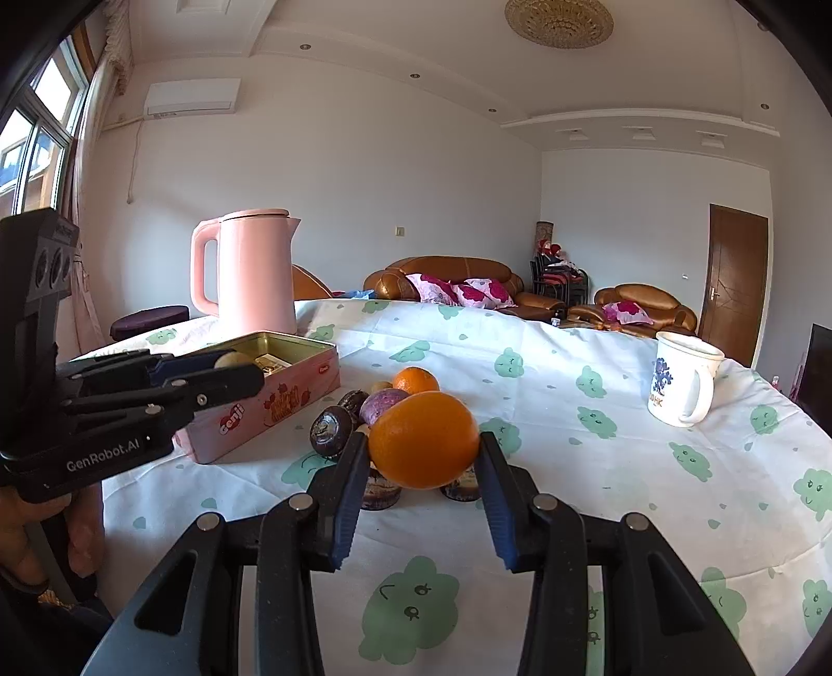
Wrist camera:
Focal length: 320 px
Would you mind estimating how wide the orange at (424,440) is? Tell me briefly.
Edge to edge, the orange at (424,440) spans 3.8 centimeters.
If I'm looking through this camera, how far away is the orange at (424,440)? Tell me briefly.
Relative to the camera, the orange at (424,440) sits at a depth of 10.1 centimeters.
